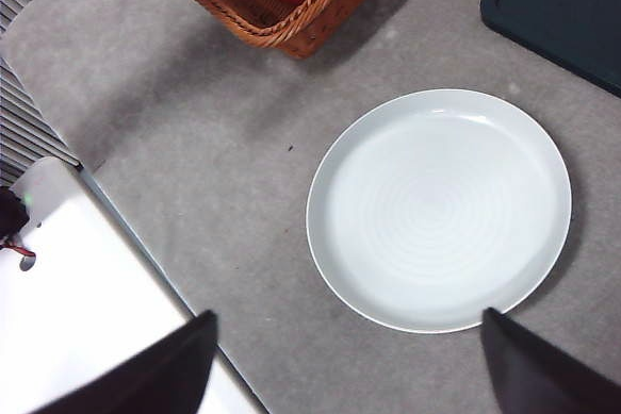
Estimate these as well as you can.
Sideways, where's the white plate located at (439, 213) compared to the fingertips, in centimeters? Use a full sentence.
The lateral move that lines the hand up with the white plate located at (439, 213) is 6.5 cm right.
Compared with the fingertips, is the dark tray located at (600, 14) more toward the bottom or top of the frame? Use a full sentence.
The dark tray located at (600, 14) is nearer the top of the frame than the fingertips.
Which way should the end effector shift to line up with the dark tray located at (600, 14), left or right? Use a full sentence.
To reach the dark tray located at (600, 14), the hand has to go right.
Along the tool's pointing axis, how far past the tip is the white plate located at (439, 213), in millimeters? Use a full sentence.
The forward distance from the fingertips along the gripper's pointing direction to the white plate located at (439, 213) is 220 mm.
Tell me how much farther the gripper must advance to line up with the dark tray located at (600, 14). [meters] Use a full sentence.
Looking down the gripper's axis, the fingertips are behind the dark tray located at (600, 14) by 0.289 m.
